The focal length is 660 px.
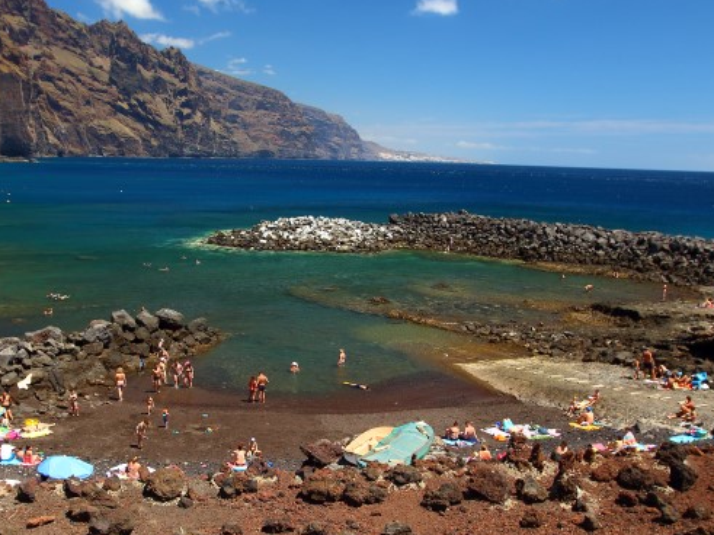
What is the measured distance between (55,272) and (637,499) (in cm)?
4925

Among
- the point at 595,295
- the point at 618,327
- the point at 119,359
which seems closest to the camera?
the point at 119,359

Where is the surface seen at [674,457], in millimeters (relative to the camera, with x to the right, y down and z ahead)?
(9391, 5632, 19454)

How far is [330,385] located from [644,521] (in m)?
16.6

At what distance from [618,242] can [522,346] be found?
1514 inches

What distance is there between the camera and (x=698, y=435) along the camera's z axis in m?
24.3

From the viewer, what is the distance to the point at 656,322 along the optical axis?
4311 cm

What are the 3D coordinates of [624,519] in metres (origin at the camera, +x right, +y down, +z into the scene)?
(6.85, 6.47, 16.74)

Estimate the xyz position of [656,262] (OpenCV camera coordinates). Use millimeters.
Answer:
(28610, -455, 63220)

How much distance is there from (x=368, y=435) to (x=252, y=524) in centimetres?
687

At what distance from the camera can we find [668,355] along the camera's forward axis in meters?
34.8

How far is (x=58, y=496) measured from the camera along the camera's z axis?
17769 mm

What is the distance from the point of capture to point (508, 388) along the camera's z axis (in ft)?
101

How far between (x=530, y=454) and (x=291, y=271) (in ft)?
132

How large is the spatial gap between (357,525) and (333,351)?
19648 millimetres

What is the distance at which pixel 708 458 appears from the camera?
20.1 metres

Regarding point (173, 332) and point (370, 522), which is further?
point (173, 332)

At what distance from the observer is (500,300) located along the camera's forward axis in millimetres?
49634

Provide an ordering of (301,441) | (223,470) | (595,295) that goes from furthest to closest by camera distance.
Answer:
(595,295), (301,441), (223,470)

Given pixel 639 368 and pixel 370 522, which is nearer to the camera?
pixel 370 522

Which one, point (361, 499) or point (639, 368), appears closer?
point (361, 499)

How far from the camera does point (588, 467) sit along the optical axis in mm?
19803

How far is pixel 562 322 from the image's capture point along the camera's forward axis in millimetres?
43274
